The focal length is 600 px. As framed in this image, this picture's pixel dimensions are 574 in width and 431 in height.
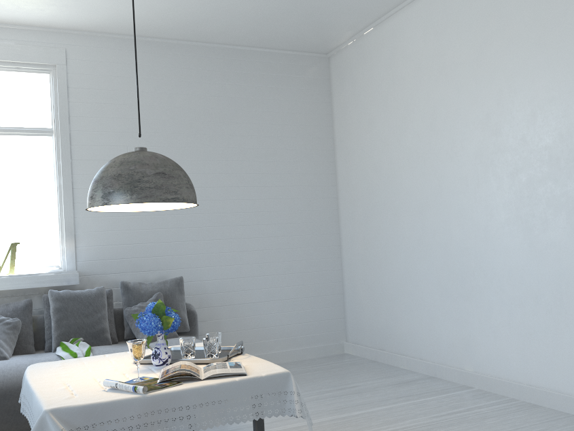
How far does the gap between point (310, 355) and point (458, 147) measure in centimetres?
313

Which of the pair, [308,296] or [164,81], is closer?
[164,81]

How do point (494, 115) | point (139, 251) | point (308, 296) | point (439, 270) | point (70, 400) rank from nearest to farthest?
point (70, 400)
point (494, 115)
point (439, 270)
point (139, 251)
point (308, 296)

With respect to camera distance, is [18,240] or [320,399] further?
[18,240]

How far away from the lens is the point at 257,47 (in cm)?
712

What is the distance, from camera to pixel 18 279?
224 inches

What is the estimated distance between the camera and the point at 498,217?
489 centimetres

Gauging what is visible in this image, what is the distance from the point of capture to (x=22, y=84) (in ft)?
20.2

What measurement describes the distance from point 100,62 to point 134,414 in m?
4.72

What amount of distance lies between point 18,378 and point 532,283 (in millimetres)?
4028

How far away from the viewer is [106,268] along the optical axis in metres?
6.28

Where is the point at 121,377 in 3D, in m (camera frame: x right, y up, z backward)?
(-0.84, -0.83, -3.10)

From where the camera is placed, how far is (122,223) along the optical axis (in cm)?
638

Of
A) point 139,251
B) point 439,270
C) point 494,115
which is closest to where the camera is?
point 494,115

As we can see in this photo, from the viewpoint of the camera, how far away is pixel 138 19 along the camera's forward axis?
6099mm

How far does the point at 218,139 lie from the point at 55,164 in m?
1.74

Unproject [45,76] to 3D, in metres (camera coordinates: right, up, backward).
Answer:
(-2.45, 1.41, -6.25)

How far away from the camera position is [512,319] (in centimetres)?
478

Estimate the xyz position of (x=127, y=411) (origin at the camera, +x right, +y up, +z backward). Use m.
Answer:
(-0.68, -0.84, -2.59)

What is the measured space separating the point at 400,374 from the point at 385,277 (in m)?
1.09

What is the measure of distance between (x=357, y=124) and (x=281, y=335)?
8.53 ft

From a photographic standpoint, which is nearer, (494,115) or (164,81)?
(494,115)

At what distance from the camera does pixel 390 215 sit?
20.9 feet
